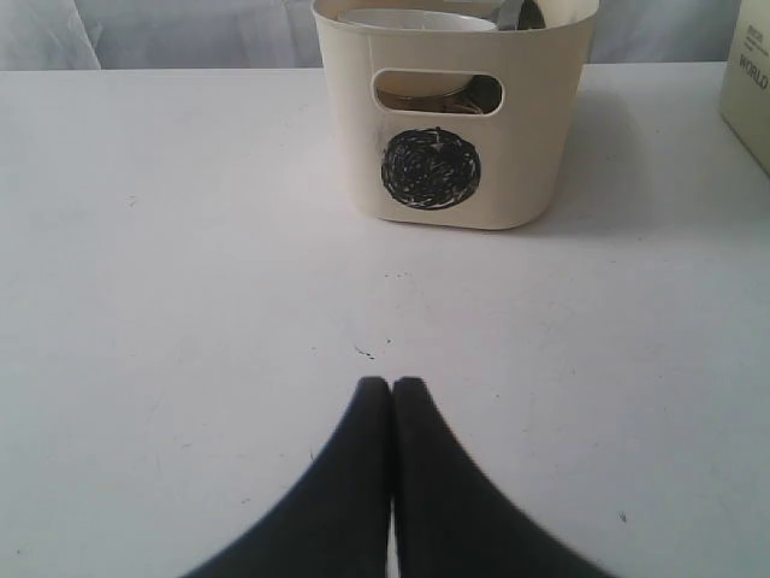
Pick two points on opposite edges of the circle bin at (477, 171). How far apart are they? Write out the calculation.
Real span ≈ 15.1 cm
Edges: (333, 114), (570, 114)
Apparent span = 570 − 333 = 237 px
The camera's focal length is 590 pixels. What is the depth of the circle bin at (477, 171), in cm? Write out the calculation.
Depth = focal length × real span / apparent span = 590 × 15.1 / 237 = 37.6 cm
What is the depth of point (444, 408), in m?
0.302
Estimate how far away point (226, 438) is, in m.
0.294
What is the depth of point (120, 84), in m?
0.674
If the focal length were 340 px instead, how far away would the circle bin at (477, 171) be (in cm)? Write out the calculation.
Depth = focal length × real span / apparent span = 340 × 15.1 / 237 = 21.7 cm
